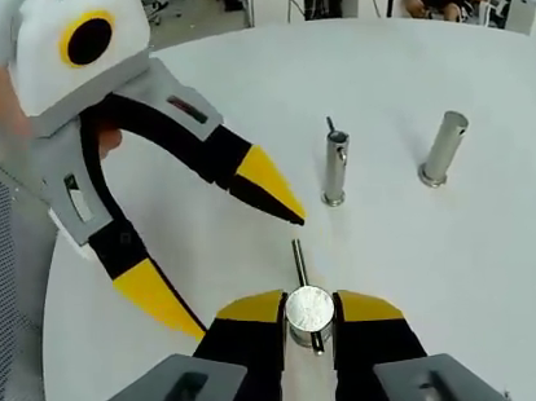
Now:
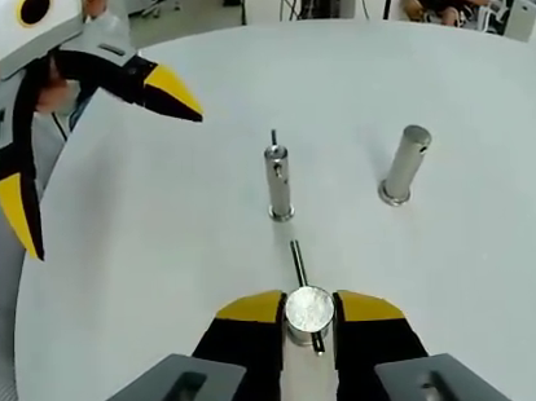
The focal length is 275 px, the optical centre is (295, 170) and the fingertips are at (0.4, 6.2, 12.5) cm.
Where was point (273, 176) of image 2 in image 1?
[336, 159]
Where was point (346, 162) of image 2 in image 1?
[385, 149]
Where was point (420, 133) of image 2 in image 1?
[457, 118]
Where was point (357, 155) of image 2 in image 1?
[395, 143]
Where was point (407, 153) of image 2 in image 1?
[446, 137]
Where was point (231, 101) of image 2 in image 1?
[253, 102]
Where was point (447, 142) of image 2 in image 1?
[475, 129]
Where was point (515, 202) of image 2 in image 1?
out of view
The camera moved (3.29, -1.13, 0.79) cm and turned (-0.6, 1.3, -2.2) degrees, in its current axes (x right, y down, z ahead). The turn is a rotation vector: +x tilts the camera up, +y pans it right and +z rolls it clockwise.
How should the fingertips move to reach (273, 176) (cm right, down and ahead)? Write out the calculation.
In image 1: (336, 159)
Lens distortion: small
Corrected for the turn = (336, 159) rotated by (0.6, -1.3, 2.2) degrees = (330, 158)
Shift in x = 330 − 273 = 57 px
Pixels from centre = 330 − 295 = 35 px
Depth = (focal length × move right − pixels from centre × move ahead) ÷ shift = (275 × 3.29 − 35 × 0.79) ÷ 57 = (904.75 − 27.65) ÷ 57 = 877.1 ÷ 57 = 15.4 cm
Right of the camera = (x − centre x) × depth ÷ focal length = (273 − 295) × 15.4 ÷ 275 = -1.2 cm
Down from the camera = (y − centre y) × depth ÷ focal length = (176 − 170) × 15.4 ÷ 275 = 0.3 cm
Offset = (right, down, depth) − fingertips = (-1.2, 0.3, 15.4) − (0.4, 6.2, 12.5) = (-1.6, -5.9, 2.9) cm
Would closing now pinch that exact spot? no
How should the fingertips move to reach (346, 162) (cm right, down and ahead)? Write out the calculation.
In image 1: (385, 149)
Lens distortion: too large to triangulate
Depth ≈ 23.4 cm
Right of the camera = (x − centre x) × depth ÷ focal length = (346 − 295) × 23.4 ÷ 275 = 4.3 cm
Down from the camera = (y − centre y) × depth ÷ focal length = (162 − 170) × 23.4 ÷ 275 = -0.7 cm
Offset = (right, down, depth) − fingertips = (4.3, -0.7, 23.4) − (0.4, 6.2, 12.5) = (3.9, -6.9, 10.9) cm
Would closing now pinch that exact spot? no
